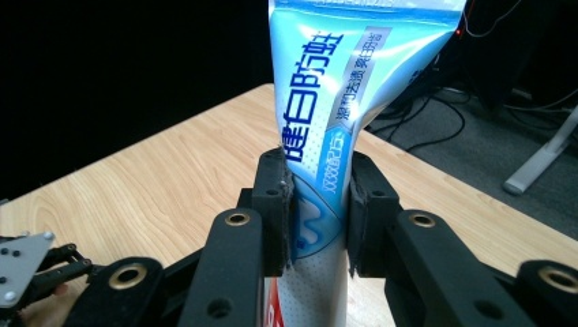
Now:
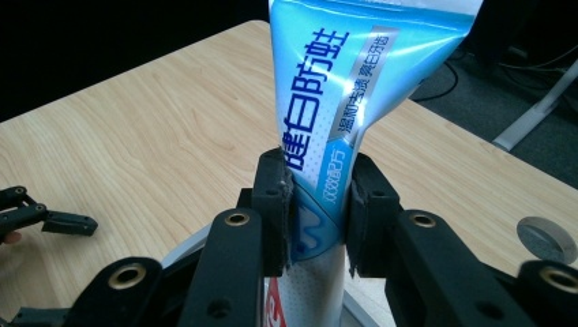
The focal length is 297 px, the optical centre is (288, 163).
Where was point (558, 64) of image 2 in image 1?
[564, 105]
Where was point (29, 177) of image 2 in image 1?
[73, 233]
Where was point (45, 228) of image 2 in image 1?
[88, 280]
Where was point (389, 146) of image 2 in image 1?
hidden
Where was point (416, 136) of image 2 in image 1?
[417, 190]
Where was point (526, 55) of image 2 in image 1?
[531, 96]
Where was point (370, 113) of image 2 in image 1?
moved
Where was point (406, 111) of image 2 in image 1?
[407, 165]
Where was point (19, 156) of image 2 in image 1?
[65, 213]
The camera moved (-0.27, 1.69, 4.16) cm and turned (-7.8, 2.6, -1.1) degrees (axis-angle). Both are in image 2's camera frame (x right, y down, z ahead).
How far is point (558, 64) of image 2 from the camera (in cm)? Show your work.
Match in image 1: (564, 105)
Lens distortion: small
With the camera's turn undone = (564, 105) rotated by (7.8, -2.6, 1.1) degrees = (550, 70)
Disparity in x = 550 - 558 = -8 px, too small to triangulate
Depth ~ 143.4 cm
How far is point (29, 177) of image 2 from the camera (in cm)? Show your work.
Match in image 1: (73, 233)
Lens distortion: small
With the camera's turn undone = (73, 233) rotated by (7.8, -2.6, 1.1) degrees = (56, 189)
Disparity in x = 56 - 29 = 27 px
Pixels from centre = 56 - 288 = -232 px
Depth = (focal length * move right - pixels from centre * move ahead) / disparity = (297 * (-0.27) - (-232) * 4.16) / 27 = (-80.19 - (-965.12)) / 27 = 884.93 / 27 = 32.8 cm
